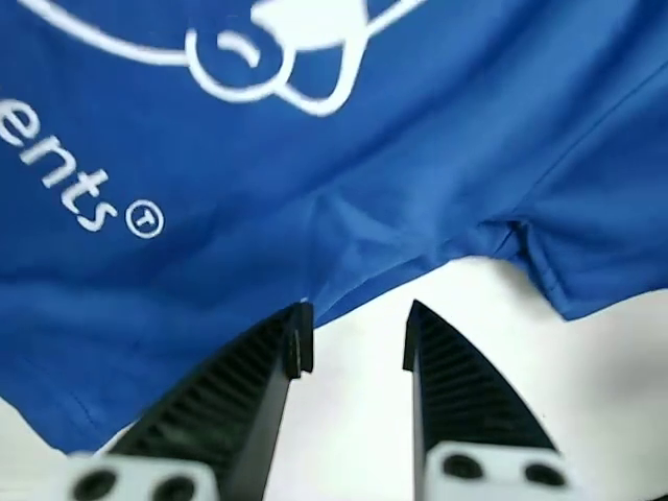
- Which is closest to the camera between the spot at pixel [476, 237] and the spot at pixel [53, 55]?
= spot at pixel [53, 55]
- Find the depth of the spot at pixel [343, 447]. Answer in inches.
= 8.6
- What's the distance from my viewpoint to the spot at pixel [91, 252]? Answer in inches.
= 6.2
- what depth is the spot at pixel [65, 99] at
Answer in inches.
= 5.3
